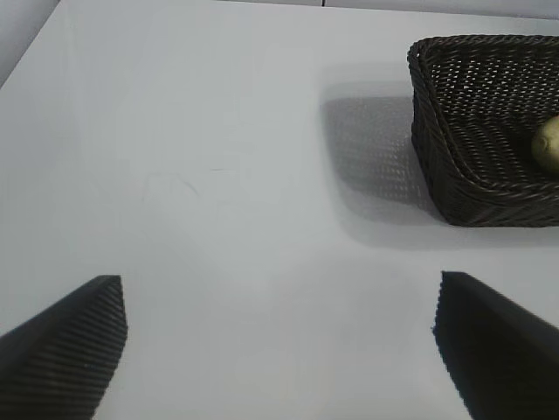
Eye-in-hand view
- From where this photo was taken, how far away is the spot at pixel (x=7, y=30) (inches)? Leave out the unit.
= 22.9
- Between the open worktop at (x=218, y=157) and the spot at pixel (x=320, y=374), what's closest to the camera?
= spot at pixel (x=320, y=374)
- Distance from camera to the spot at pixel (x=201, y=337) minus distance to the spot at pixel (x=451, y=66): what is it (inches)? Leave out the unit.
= -4.6
